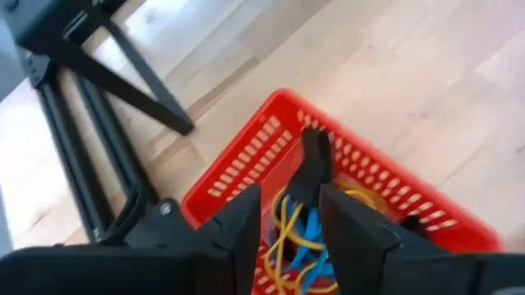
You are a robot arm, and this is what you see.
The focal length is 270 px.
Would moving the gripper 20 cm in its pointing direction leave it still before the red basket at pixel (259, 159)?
Nope
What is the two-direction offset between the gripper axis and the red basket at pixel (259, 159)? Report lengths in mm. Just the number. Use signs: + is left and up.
15, -25
